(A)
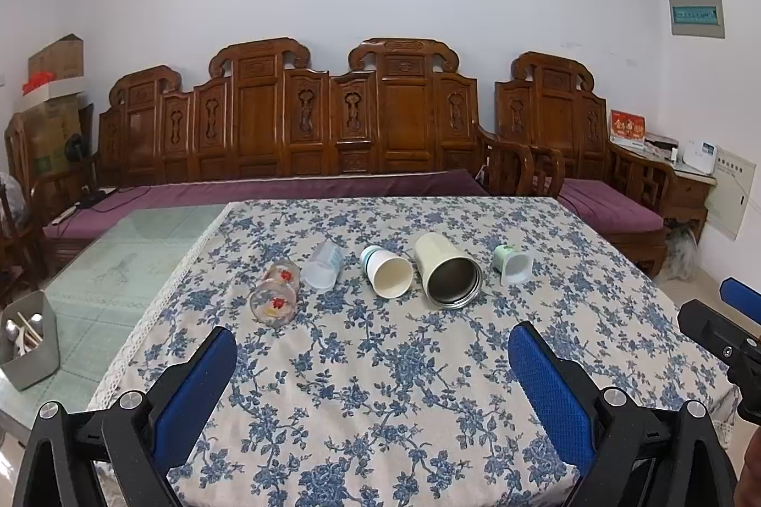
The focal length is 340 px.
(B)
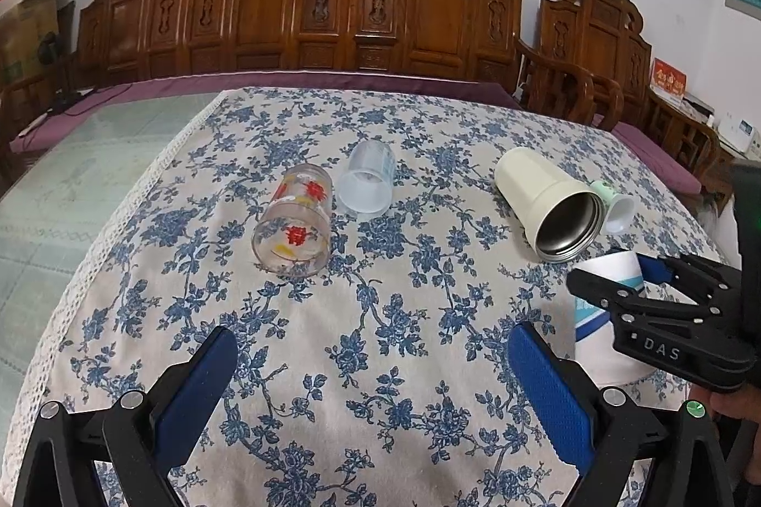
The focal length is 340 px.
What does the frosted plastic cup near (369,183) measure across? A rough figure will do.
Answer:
5 centimeters.
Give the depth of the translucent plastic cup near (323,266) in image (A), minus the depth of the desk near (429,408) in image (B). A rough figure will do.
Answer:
33 centimeters.
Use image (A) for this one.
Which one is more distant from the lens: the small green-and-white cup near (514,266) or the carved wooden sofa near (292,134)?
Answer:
The carved wooden sofa.
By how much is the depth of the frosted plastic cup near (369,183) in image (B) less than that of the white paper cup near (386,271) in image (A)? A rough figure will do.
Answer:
18 centimeters.
